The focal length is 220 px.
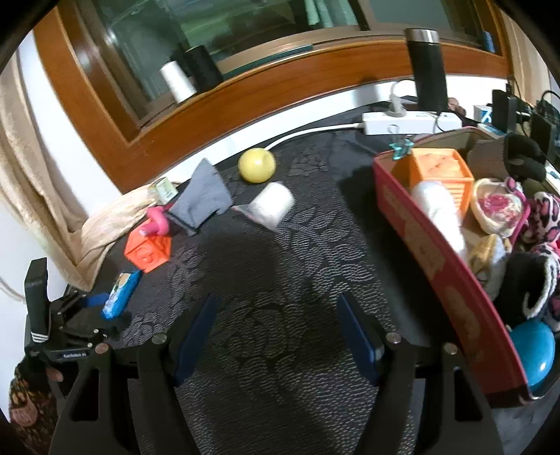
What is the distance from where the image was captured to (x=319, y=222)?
0.225 m

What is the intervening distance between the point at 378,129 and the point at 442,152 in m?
0.185

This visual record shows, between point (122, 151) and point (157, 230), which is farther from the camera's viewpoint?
point (122, 151)

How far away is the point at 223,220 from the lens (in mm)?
295

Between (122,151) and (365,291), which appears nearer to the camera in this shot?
(365,291)

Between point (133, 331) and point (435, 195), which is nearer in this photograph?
point (435, 195)

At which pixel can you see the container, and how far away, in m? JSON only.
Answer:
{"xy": [431, 245], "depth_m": 0.120}

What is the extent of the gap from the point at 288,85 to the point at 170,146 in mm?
297

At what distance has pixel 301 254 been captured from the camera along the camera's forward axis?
0.207 m

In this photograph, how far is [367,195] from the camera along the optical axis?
0.227 m

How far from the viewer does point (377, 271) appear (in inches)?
6.48

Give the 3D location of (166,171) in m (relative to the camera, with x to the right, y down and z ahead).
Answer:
(-0.266, -0.165, 0.460)

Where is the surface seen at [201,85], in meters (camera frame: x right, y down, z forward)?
(-0.154, -0.320, 0.344)

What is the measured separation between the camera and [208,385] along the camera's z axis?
0.486ft

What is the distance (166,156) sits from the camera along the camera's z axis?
43.3 centimetres

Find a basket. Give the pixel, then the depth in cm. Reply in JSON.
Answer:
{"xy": [434, 172], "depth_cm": 14.0}

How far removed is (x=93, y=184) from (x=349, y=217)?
2.071 ft

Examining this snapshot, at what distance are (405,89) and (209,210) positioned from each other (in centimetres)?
57.7

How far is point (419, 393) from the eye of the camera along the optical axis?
0.308 ft
